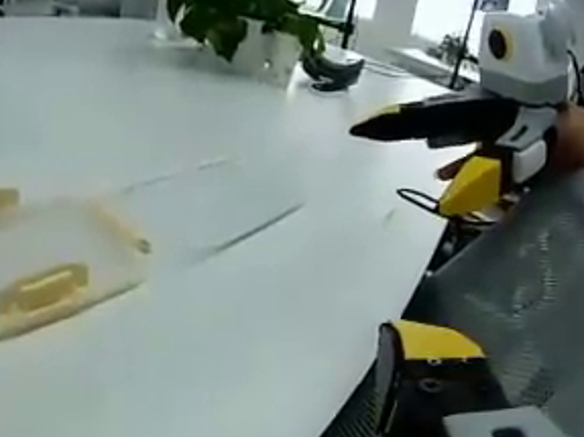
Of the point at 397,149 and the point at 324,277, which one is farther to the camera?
the point at 397,149

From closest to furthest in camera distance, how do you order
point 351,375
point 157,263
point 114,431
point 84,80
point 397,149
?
1. point 114,431
2. point 351,375
3. point 157,263
4. point 84,80
5. point 397,149

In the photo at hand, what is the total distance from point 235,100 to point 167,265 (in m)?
0.471

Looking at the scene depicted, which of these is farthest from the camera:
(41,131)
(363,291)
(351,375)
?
(41,131)

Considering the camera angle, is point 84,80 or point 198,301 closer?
point 198,301

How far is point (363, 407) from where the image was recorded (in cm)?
25.2

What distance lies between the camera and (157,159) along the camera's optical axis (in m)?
0.444

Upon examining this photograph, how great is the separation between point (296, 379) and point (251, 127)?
0.440m

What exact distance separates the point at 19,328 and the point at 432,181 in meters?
0.574

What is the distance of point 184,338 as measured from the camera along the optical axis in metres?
0.254

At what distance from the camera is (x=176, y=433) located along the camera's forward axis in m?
0.197

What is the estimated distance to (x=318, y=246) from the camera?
0.394m

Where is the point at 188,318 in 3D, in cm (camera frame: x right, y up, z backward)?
(-6.3, -6.5, -26.9)

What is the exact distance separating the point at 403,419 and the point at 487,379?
0.088 ft

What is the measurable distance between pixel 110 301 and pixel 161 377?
0.216ft

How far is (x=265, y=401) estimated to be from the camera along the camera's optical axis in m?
0.234

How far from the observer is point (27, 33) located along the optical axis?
0.791 meters

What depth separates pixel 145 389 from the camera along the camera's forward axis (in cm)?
21.3

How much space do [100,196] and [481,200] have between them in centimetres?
30.4

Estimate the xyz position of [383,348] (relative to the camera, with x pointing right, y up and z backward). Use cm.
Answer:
(2.8, -3.8, -12.1)

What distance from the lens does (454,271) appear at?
0.388 m

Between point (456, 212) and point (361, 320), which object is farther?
point (361, 320)

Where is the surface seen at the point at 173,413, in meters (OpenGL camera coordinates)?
(-0.054, -0.105, -0.207)
